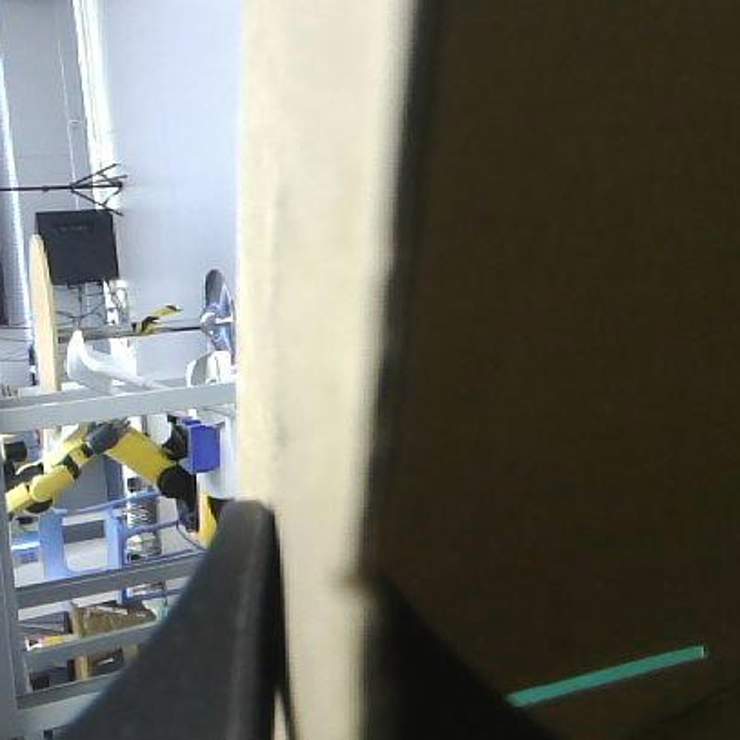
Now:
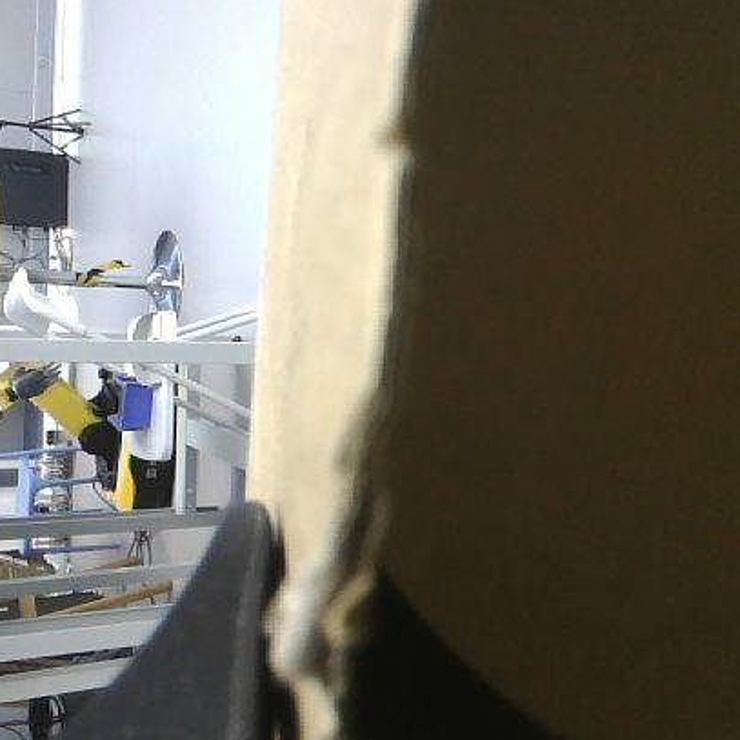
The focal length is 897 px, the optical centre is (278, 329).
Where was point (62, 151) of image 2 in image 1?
[105, 206]
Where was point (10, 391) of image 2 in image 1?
[84, 448]
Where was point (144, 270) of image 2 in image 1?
[196, 311]
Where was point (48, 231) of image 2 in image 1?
[102, 285]
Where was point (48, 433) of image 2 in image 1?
[128, 481]
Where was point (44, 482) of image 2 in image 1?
[131, 530]
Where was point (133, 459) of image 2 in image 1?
[210, 498]
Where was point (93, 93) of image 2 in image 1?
[127, 146]
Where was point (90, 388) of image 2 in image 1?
[160, 432]
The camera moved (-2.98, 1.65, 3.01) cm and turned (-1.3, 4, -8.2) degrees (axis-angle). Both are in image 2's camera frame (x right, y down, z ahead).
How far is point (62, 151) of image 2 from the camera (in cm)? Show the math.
In image 1: (105, 206)
Lens distortion: small
With the camera's turn undone = (105, 206) rotated by (1.3, -4, 8.2) degrees = (60, 155)
Disparity in y = 155 - 151 = 4 px, too small to triangulate
Estimated depth ~ 495.4 cm
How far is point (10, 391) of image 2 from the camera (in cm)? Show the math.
In image 1: (84, 448)
Lens distortion: small
With the camera's turn undone = (84, 448) rotated by (1.3, -4, 8.2) degrees = (4, 396)
Disparity in x = 4 - 10 = -6 px, too small to triangulate
Estimated depth ~ 327.1 cm
